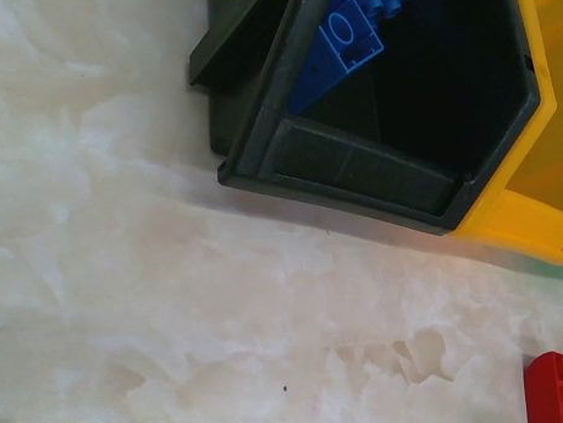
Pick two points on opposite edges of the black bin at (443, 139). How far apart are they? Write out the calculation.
True size ≈ 13.1 cm
Opposite edges: (210, 110), (535, 110)
Size in the image = 535 − 210 = 325 px
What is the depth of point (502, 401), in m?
0.269
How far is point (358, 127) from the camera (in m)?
0.245
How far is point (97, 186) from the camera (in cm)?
16.1
